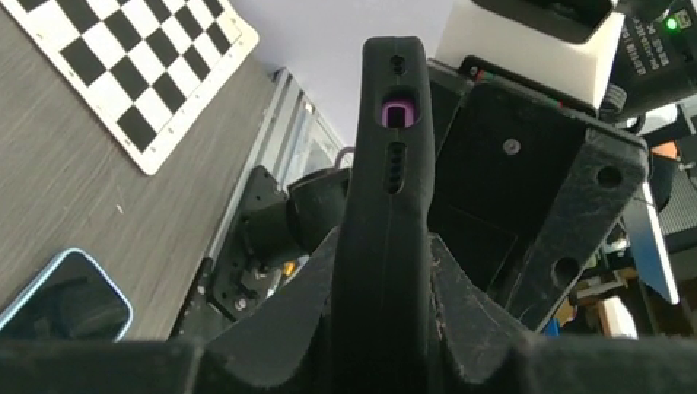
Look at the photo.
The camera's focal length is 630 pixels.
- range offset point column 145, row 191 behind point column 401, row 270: 49 centimetres
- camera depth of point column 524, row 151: 21 centimetres
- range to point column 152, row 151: 60 centimetres
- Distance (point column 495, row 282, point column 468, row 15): 10 centimetres
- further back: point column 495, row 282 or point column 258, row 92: point column 258, row 92
